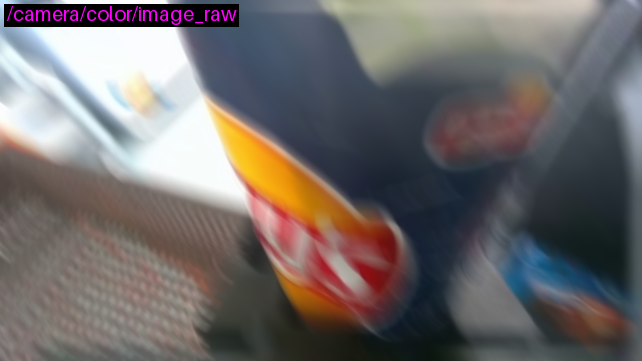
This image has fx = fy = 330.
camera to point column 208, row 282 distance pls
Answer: The camera is separated from point column 208, row 282 by 12.4 inches.
